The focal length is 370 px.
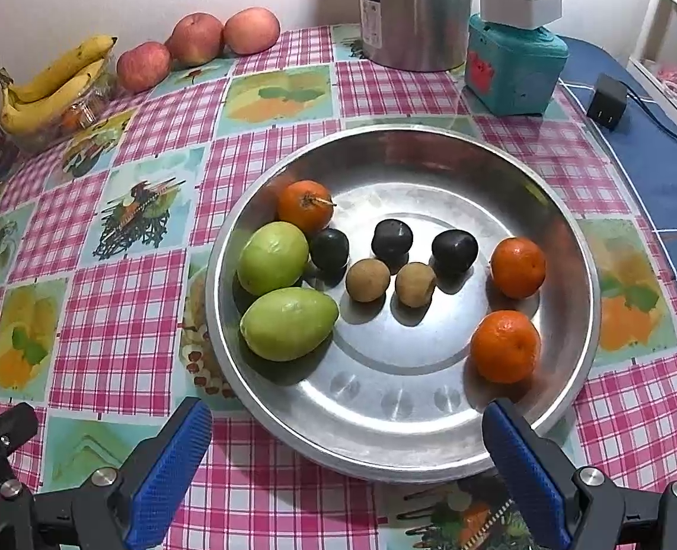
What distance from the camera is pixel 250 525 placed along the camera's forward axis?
0.157 m

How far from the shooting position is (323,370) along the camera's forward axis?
0.662 feet

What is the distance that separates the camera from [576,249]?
0.191 metres

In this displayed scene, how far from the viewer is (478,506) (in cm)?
15.1

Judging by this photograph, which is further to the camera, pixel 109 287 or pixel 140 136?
pixel 140 136

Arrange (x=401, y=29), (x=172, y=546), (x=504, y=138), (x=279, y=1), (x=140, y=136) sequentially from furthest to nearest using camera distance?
(x=279, y=1), (x=140, y=136), (x=401, y=29), (x=504, y=138), (x=172, y=546)

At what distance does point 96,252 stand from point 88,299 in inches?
1.83

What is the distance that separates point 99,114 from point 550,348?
1.886 ft

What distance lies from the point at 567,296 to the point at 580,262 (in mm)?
22

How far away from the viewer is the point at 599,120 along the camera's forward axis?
293 millimetres

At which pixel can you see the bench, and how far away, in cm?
(275,536), 15.3 cm

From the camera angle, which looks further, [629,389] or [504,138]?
[504,138]

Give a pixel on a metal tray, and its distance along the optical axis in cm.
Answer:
(570, 272), 19.3 cm

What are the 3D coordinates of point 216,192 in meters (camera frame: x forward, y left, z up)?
(0.280, 0.099, 0.068)

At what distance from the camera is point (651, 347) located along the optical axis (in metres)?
0.181

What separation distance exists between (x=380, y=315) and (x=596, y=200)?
0.212 m

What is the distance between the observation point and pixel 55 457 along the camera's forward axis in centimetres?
17.9

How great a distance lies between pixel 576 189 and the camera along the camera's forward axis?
252 mm

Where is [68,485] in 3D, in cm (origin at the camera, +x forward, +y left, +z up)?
(16.8, 19.0, -14.1)
